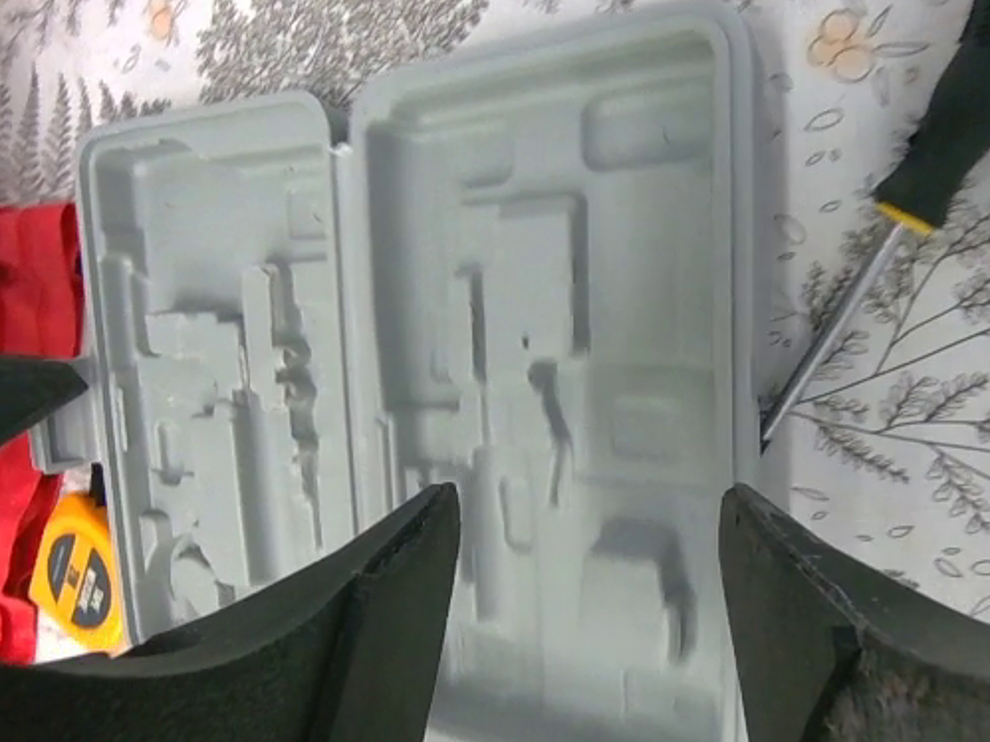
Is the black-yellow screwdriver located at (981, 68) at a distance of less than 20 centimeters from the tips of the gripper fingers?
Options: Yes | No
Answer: Yes
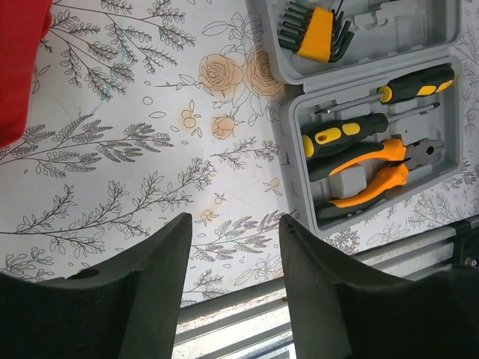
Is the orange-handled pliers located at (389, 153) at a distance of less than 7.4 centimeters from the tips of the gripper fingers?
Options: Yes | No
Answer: No
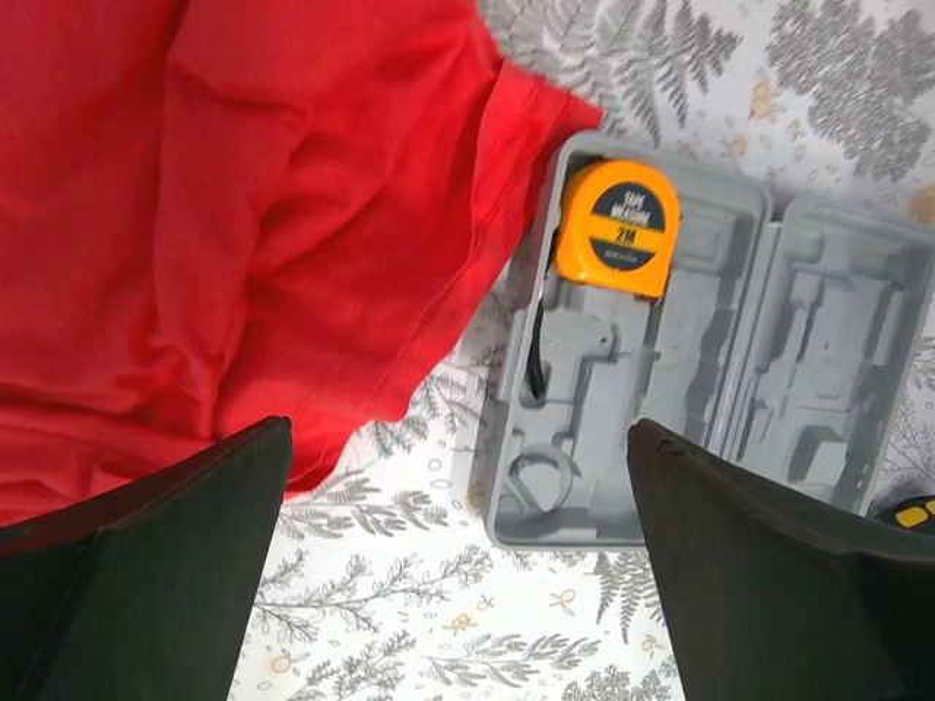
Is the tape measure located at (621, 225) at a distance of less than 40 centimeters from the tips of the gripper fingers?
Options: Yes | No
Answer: Yes
